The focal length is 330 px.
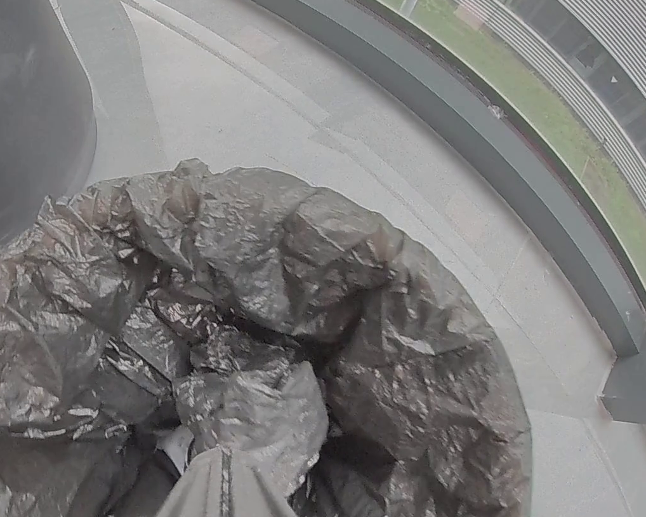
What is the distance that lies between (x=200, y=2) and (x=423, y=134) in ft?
1.234

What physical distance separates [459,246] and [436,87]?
19.5 cm

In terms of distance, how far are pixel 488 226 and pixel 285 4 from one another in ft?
1.302

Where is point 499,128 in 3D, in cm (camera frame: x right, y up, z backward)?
(23.4, 16.3, -40.9)

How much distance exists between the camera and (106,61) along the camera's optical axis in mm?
346

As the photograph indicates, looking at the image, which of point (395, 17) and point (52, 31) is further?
point (395, 17)

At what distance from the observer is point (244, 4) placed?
1.377ft

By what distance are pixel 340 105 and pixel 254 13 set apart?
0.201 m

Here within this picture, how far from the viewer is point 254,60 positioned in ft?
1.293

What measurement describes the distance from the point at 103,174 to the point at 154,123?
0.088 meters

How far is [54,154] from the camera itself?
0.226 meters

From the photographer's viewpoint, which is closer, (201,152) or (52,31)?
(52,31)

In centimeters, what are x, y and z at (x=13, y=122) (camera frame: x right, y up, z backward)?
(-21.8, 10.9, -16.2)

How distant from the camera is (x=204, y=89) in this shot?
0.367 metres

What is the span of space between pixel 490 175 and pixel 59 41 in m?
0.497

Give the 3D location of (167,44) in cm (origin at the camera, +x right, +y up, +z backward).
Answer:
(-19.3, 30.1, -37.4)

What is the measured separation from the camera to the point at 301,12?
0.403 metres

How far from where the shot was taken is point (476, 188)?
1.393 ft

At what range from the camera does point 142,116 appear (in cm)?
33.9

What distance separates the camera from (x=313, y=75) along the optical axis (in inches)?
16.02
